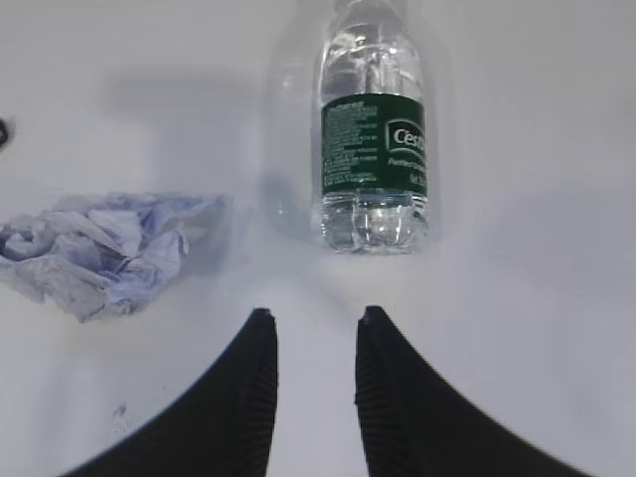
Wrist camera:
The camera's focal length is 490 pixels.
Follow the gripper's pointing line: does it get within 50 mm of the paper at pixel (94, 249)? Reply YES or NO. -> NO
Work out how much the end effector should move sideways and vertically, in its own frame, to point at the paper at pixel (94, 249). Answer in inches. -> Left: 4.5 in and down: 1.9 in
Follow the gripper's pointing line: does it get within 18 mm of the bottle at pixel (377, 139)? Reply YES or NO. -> NO
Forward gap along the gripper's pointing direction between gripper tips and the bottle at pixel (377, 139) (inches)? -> Approx. 6.0 in
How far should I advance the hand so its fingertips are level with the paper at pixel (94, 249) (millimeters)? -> Approx. 131 mm
